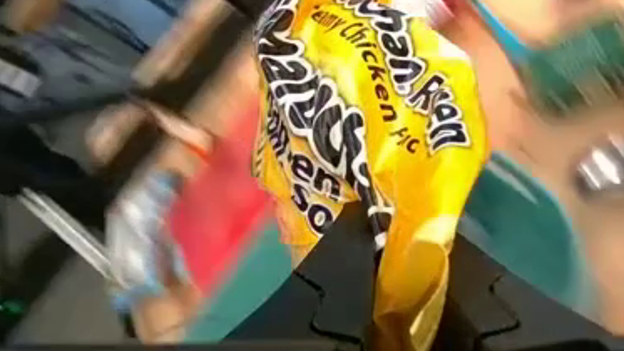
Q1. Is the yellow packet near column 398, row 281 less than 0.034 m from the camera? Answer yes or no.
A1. no

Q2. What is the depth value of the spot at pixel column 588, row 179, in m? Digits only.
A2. 0.334

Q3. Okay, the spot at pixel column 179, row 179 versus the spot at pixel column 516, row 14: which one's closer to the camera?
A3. spot at pixel column 516, row 14

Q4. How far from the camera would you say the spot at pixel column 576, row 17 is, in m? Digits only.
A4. 0.404

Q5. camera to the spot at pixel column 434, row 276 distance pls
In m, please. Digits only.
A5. 0.074

